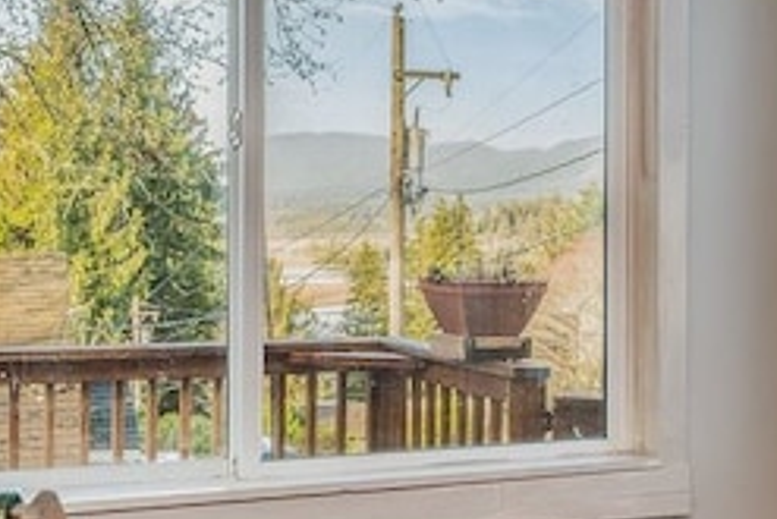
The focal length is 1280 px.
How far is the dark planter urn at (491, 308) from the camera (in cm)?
279.5
